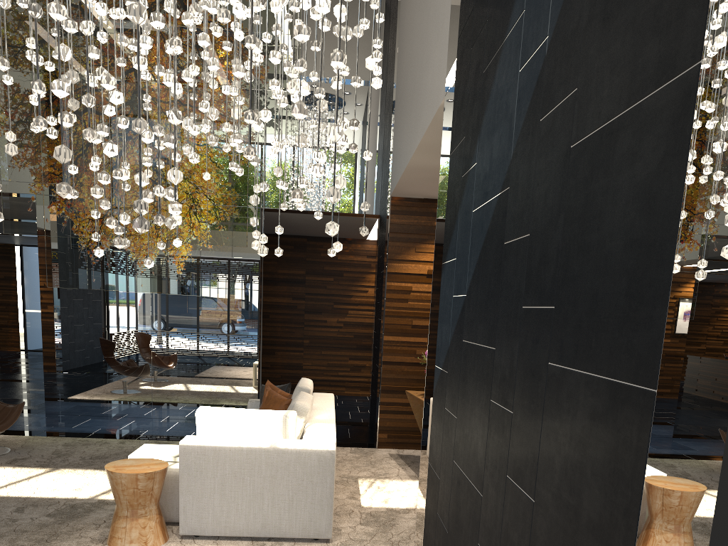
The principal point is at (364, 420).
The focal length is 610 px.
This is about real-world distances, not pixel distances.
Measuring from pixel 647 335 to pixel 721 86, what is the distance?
0.42 metres

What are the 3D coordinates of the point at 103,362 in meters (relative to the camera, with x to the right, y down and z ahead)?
(-3.45, -0.76, 8.11)

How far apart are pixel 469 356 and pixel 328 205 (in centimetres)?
591

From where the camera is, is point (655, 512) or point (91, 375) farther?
point (91, 375)

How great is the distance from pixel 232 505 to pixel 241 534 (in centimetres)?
22

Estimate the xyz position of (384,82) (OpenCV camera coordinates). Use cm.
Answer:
(26, -423, 767)

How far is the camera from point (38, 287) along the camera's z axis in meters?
16.6

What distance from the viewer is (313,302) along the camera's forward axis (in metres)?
11.0

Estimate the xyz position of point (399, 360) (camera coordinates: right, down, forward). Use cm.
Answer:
(41, -68, 692)

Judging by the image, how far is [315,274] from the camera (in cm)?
1087

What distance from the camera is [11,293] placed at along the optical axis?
1625 centimetres

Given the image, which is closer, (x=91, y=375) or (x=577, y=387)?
(x=577, y=387)

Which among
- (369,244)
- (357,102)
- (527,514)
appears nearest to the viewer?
(527,514)

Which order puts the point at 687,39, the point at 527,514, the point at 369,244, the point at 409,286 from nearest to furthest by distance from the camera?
the point at 687,39 < the point at 527,514 < the point at 409,286 < the point at 369,244

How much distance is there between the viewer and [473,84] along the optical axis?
2753mm

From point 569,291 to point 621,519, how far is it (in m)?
0.61

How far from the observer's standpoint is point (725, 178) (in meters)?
0.95

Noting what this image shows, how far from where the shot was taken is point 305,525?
4147 mm

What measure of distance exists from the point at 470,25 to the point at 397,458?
14.6 feet

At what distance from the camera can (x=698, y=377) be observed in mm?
999

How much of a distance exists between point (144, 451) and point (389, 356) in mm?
3169

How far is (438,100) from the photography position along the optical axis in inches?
145

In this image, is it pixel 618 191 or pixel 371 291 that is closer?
pixel 618 191
